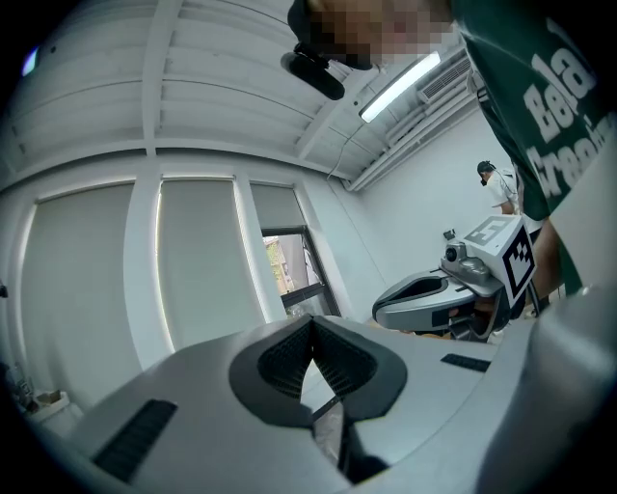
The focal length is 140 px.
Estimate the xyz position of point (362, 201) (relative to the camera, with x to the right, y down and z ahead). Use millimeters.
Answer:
(1060, -883, 2757)

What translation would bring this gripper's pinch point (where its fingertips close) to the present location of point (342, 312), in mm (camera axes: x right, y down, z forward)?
(373, 729, 1480)

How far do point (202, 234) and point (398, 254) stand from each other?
9.218 feet

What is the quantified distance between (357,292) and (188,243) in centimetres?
178.4

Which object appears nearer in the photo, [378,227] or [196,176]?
[196,176]

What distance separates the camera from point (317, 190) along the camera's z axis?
2.014 meters

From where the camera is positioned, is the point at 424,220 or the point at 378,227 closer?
the point at 424,220

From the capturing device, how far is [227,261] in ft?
3.763

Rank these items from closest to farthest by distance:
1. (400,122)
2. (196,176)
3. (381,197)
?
(196,176) < (400,122) < (381,197)

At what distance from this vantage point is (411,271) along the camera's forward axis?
2.204 metres

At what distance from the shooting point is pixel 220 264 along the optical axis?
1.106m

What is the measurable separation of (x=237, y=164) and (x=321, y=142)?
1.177 metres

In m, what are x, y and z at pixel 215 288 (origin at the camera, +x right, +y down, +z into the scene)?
(-0.751, 0.348, 1.015)

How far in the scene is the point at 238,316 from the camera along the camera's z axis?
3.379 ft

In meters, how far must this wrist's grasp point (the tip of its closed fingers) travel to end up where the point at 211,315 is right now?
1.209

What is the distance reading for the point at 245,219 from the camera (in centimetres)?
124.9

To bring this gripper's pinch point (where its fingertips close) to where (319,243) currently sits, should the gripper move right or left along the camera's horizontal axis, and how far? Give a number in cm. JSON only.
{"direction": "right", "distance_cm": 11.0}

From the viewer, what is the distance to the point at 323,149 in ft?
6.301

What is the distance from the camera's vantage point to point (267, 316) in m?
1.143

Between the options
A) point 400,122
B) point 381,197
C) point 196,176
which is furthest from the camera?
point 381,197

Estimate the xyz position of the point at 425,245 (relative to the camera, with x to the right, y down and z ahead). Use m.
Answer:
(1.902, 0.006, 2.033)

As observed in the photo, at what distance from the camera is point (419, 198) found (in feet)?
6.694

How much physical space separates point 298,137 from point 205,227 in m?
1.524

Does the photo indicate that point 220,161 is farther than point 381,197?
No

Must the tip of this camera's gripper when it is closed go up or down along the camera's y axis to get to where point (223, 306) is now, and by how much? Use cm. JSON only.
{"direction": "down", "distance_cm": 42.8}

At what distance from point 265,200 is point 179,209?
0.920m

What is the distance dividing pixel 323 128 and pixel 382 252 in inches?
82.36
